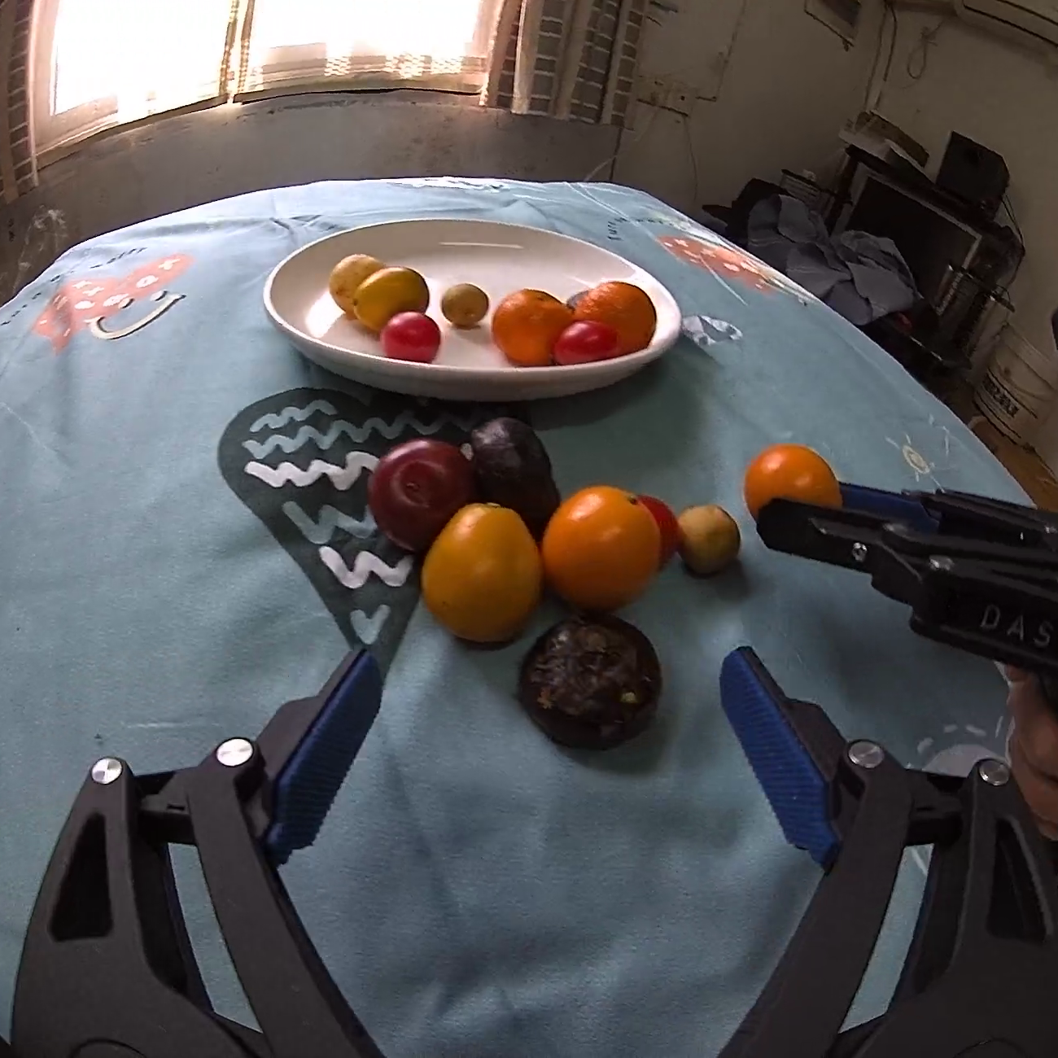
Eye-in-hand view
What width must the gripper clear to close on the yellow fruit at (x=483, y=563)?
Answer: 3.5 centimeters
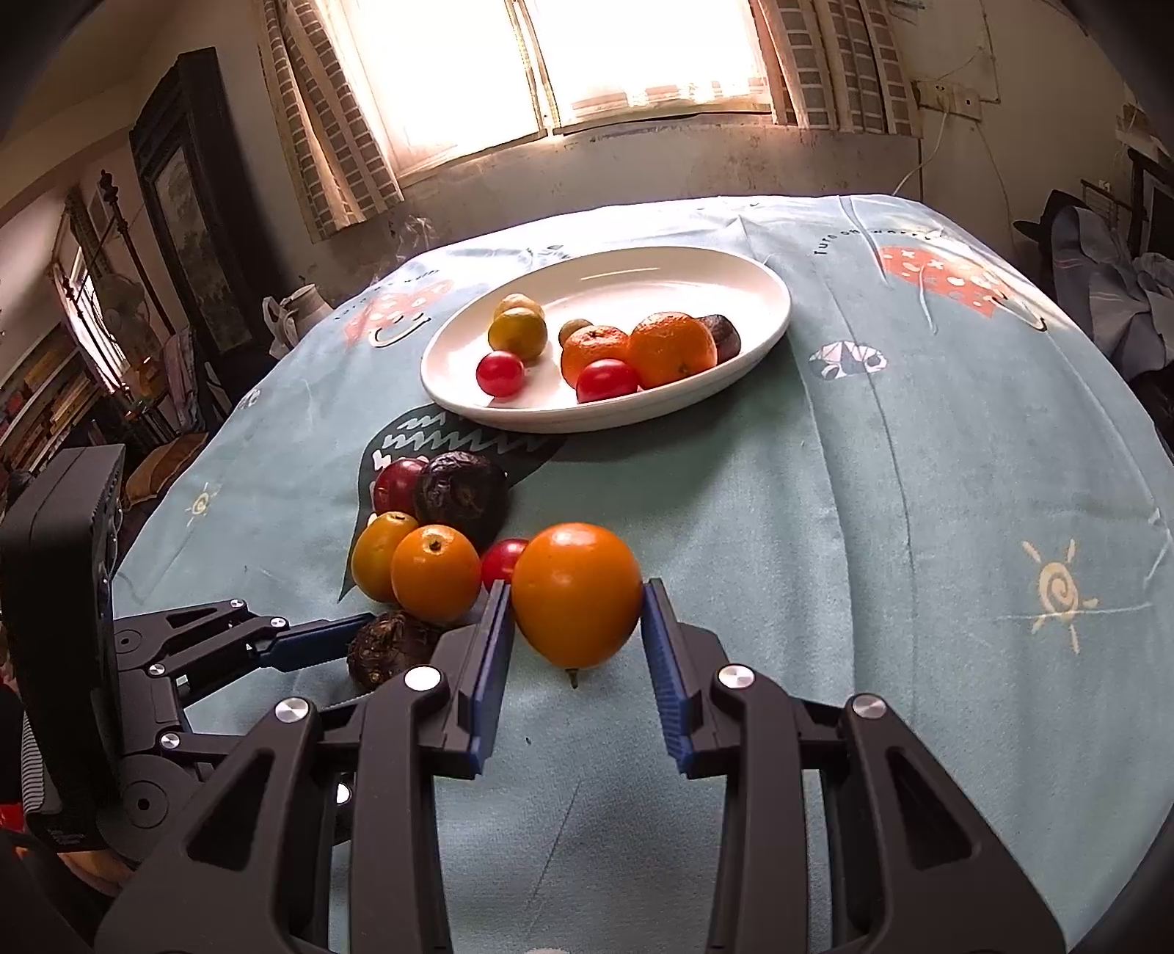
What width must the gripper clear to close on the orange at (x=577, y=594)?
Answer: 3.4 centimeters
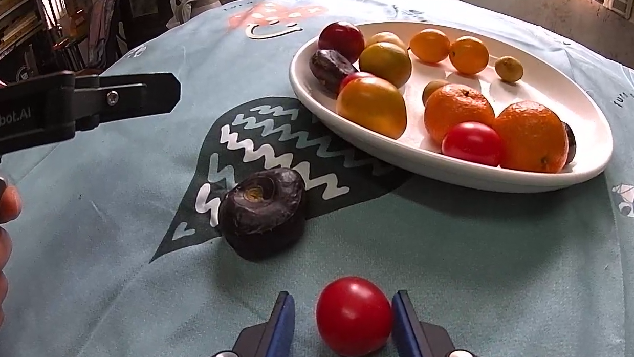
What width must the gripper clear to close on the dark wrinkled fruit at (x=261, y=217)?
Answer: 4.3 centimeters
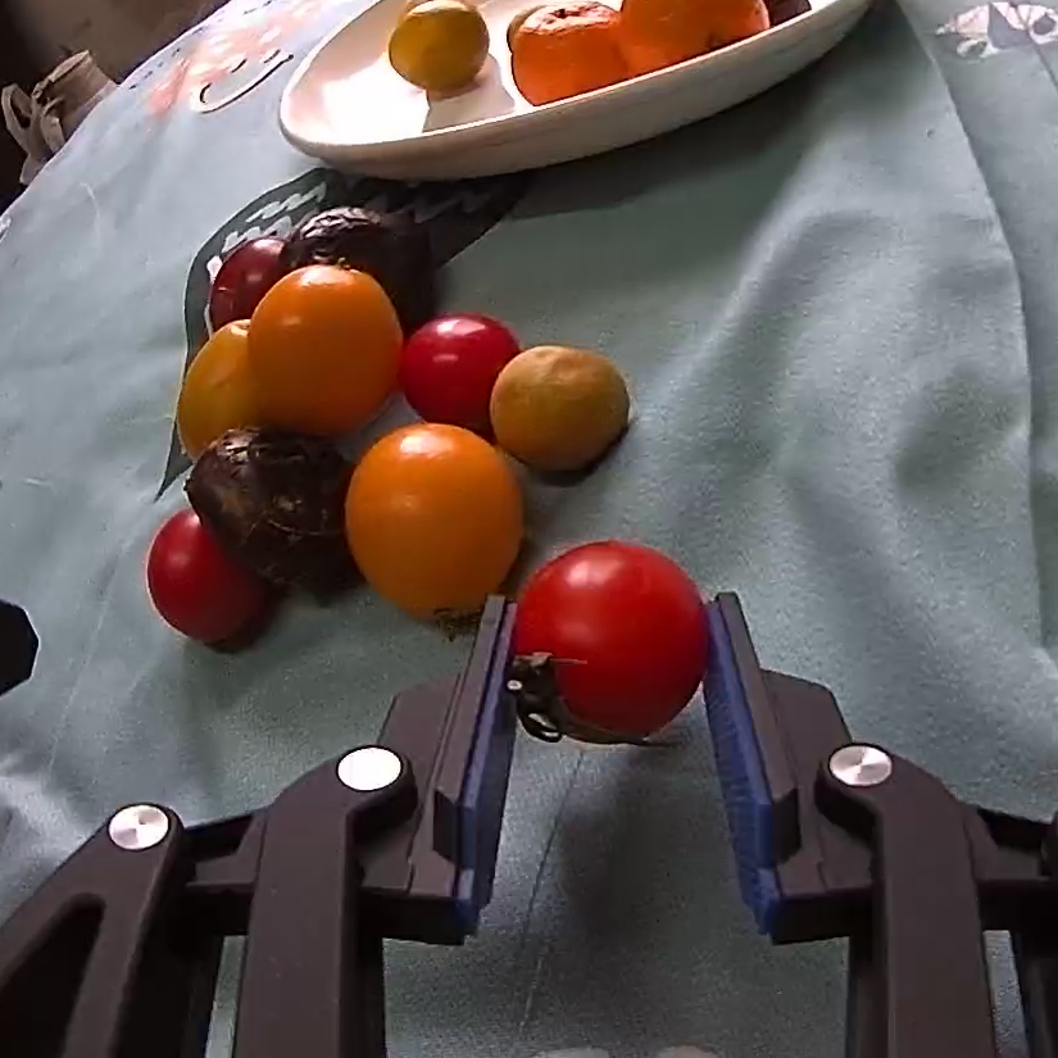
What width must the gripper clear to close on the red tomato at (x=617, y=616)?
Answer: 2.9 centimeters
